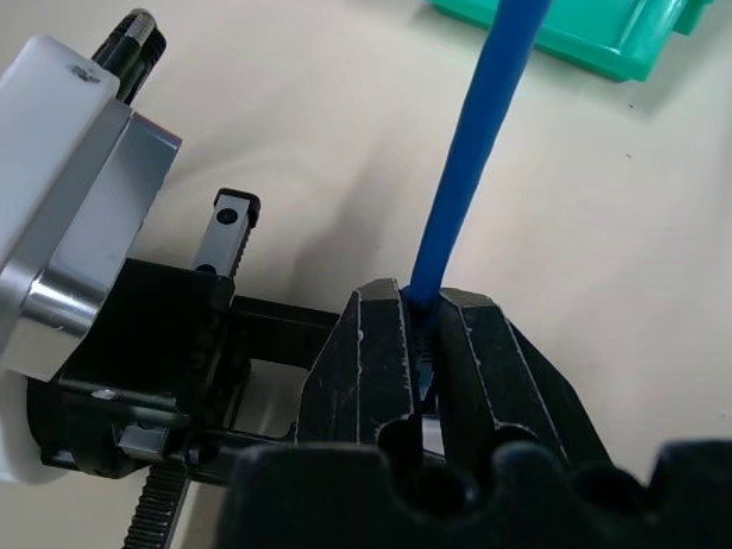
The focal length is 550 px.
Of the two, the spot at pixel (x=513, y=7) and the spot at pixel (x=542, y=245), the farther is the spot at pixel (x=542, y=245).
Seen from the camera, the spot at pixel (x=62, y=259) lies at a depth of 8.9 cm.
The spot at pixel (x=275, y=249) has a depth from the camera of 20.8 cm.
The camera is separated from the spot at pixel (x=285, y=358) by 17.5 cm.
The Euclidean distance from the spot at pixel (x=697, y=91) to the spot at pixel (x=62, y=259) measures 23.3 cm.
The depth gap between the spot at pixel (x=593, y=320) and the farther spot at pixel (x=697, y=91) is 4.2 cm.
